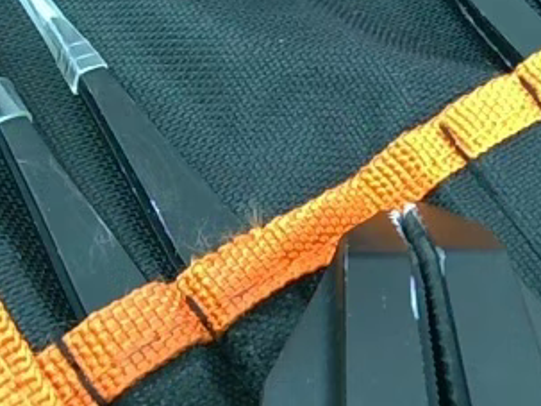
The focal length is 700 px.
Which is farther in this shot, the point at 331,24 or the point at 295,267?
the point at 331,24

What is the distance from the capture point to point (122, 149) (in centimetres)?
10.9

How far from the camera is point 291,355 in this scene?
6.9 centimetres

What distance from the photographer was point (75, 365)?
0.096 metres

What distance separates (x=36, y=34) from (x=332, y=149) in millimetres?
53

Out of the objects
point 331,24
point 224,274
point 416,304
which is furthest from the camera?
point 331,24

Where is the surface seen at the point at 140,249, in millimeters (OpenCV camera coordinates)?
(-19, 7, 108)

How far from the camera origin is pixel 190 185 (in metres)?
0.107

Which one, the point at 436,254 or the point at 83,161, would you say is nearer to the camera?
the point at 436,254

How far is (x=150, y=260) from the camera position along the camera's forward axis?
0.106 m

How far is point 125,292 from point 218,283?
1.4 centimetres

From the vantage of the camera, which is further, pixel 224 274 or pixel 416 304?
pixel 224 274

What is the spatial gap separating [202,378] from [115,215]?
30 mm

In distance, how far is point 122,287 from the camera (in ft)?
0.335

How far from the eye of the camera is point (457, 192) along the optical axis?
0.352 feet

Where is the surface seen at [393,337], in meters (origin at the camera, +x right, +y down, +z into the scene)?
(0.012, 0.013, 0.066)

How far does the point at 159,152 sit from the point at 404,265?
4.9cm

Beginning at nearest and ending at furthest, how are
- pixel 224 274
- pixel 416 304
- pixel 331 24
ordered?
pixel 416 304, pixel 224 274, pixel 331 24

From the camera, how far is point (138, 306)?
0.100 metres

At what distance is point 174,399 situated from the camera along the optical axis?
3.68 inches

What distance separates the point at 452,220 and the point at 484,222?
0.020 meters

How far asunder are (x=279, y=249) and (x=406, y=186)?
0.022 metres

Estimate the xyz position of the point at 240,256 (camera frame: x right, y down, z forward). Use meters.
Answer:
(-0.004, 0.008, 0.101)
